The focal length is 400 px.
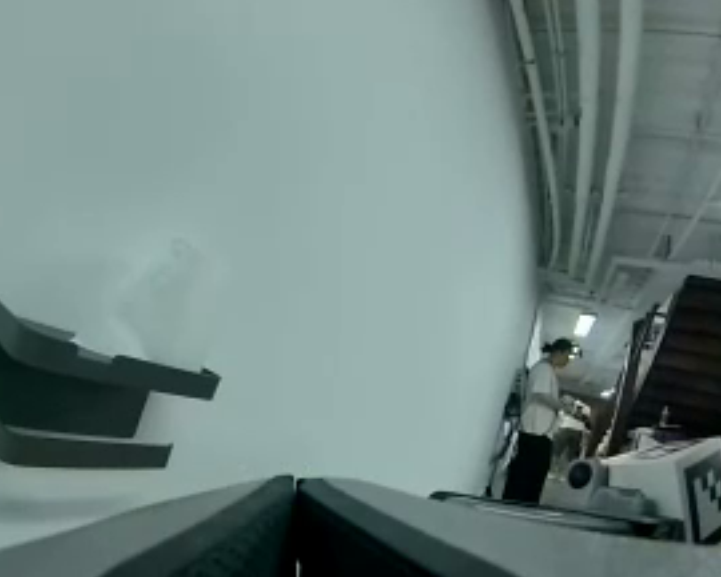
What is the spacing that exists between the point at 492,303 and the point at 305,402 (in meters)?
1.458

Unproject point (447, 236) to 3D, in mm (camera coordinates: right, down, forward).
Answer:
(239, -142, 1108)

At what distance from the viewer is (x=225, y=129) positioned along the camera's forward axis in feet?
1.260

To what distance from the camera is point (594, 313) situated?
189.08 inches

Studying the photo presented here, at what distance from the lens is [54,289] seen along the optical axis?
0.836 feet

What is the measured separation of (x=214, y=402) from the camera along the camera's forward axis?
17.17 inches

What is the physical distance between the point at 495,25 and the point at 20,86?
1.638 meters

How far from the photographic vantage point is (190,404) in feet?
1.323

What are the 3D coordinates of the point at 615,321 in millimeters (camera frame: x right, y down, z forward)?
(3227, 413, 4831)

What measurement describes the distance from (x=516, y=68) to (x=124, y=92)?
1979 millimetres

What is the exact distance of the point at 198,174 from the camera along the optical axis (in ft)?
1.194

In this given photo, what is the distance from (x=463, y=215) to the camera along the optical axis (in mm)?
1218

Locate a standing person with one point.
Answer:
(532,407)

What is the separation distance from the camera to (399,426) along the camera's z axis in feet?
3.402

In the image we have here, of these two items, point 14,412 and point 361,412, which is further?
point 361,412

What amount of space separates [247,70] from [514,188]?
71.75 inches

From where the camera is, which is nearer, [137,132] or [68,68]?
[68,68]

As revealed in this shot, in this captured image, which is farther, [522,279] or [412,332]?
[522,279]
